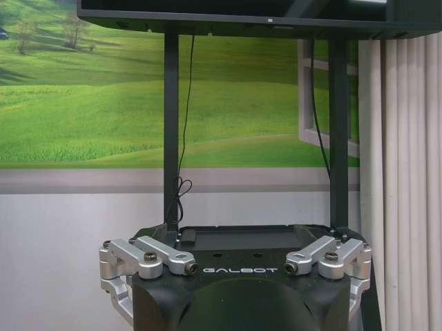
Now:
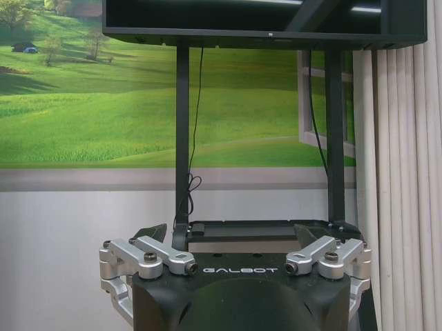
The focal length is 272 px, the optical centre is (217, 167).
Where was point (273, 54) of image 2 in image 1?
[271, 44]
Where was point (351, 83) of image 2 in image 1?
[356, 77]
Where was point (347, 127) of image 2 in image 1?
[350, 125]
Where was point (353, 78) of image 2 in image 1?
[359, 71]
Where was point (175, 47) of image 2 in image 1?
[162, 35]
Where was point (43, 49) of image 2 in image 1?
[15, 35]
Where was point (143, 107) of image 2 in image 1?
[128, 102]
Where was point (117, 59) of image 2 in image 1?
[99, 47]
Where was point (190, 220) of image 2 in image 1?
[180, 226]
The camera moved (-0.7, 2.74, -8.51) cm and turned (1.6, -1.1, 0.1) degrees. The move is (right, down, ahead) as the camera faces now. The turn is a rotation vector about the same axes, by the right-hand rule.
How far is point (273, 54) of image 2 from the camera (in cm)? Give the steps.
Match in image 1: (271, 44)
Lens distortion: small
Without the rotation = (271, 44) rotated by (-1.6, 1.1, -0.1) degrees = (276, 52)
Parallax in x = 276 − 273 = 3 px, too small to triangulate
Depth ≈ 105.6 cm
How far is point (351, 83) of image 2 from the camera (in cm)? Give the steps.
Match in image 1: (356, 77)
Lens distortion: small
Without the rotation = (356, 77) rotated by (-1.6, 1.1, -0.1) degrees = (361, 84)
Parallax in x = 361 − 351 = 10 px
Pixels from centre = 361 − 217 = 144 px
Depth = (focal length × move right − pixels from centre × move ahead) / parallax = (272 × (-0.7) − 144 × (-8.51)) / 10 = (-190.4 − (-1225.44)) / 10 = 1035.04 / 10 = 103.5 cm
